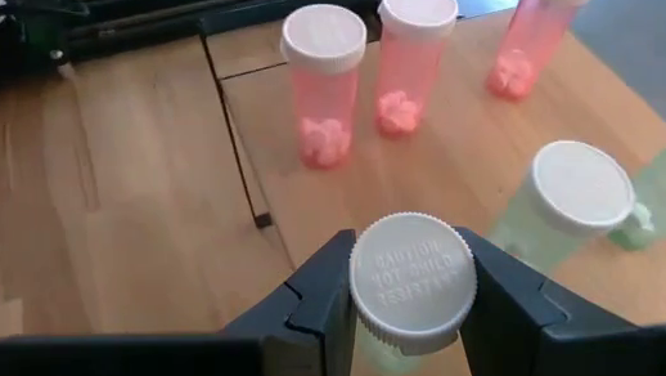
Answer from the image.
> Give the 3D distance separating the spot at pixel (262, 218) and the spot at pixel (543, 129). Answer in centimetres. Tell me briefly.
The distance from the spot at pixel (262, 218) to the spot at pixel (543, 129) is 21.1 centimetres.
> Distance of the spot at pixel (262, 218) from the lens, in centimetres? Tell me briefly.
The spot at pixel (262, 218) lies at roughly 32.6 centimetres from the camera.
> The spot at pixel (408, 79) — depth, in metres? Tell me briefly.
The z-distance from the camera to the spot at pixel (408, 79) is 0.159 metres.
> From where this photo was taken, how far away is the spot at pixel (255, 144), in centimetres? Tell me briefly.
Along the camera's viewing axis, the spot at pixel (255, 144) is 18.1 centimetres out.
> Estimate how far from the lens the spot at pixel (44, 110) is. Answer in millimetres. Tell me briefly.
In camera coordinates, the spot at pixel (44, 110) has a depth of 378 millimetres.
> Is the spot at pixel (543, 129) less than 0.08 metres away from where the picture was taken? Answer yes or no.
No.
